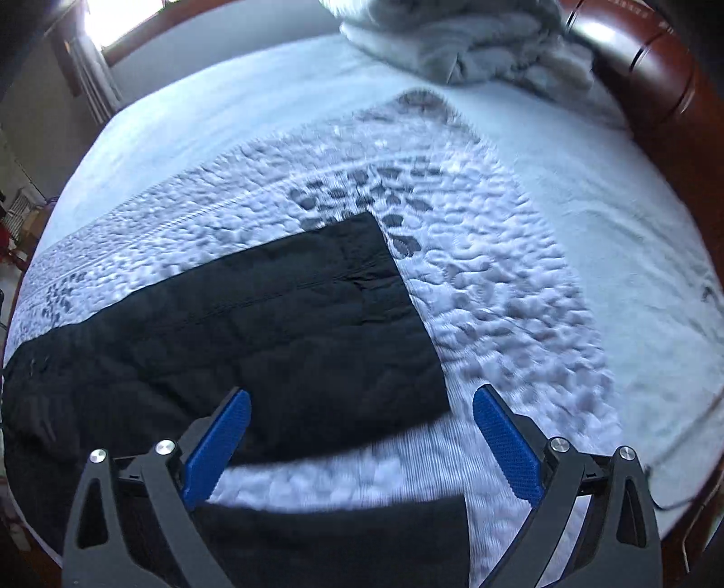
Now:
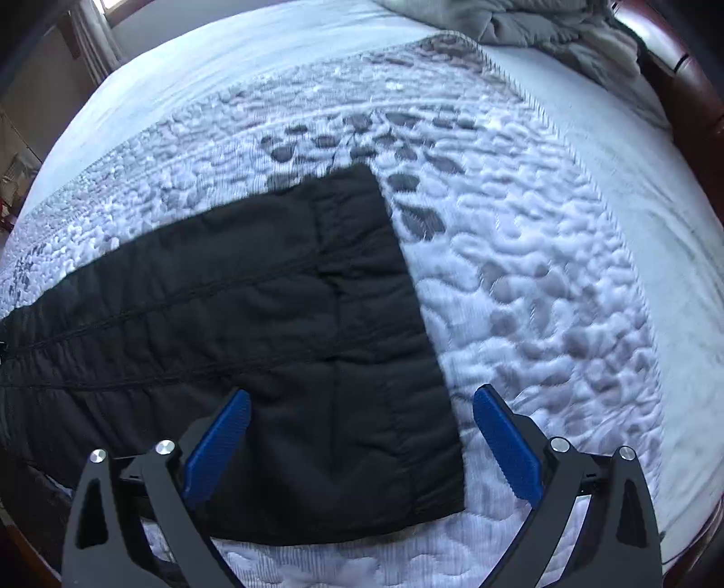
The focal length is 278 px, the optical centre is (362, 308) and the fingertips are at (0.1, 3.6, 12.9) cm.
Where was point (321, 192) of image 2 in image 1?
[342, 231]
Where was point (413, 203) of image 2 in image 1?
[400, 234]
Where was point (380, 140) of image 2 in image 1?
[375, 191]
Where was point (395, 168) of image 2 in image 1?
[386, 211]
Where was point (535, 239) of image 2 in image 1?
[481, 248]
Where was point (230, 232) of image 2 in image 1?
[282, 258]
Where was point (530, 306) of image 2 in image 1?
[478, 289]
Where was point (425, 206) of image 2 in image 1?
[407, 235]
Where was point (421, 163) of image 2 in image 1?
[403, 206]
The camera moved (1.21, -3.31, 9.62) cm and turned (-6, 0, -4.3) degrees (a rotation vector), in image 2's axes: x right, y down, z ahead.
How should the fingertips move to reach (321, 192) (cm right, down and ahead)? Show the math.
In image 1: (342, 231)
Lens distortion: too large to triangulate
Depth: about 15.0 cm
Right of the camera: about -2.4 cm
Down from the camera: about -6.7 cm
Offset = (right, down, depth) - fingertips = (-2.4, -6.7, 15.0) - (0.1, 3.6, 12.9) = (-2.5, -10.3, 2.1) cm
If I closed now, would that point be between the fingertips? no
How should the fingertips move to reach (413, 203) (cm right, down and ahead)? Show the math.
In image 1: (400, 234)
Lens distortion: small
With the camera's turn undone = (400, 234) rotated by (6, 0, 4.3) degrees = (408, 205)
Shift in x = 408 - 413 = -5 px, too small to triangulate
Depth: about 16.8 cm
Right of the camera: about 3.3 cm
Down from the camera: about -6.7 cm
Offset = (right, down, depth) - fingertips = (3.3, -6.7, 16.8) - (0.1, 3.6, 12.9) = (3.2, -10.3, 3.9) cm
If I closed now, would that point be between the fingertips? no
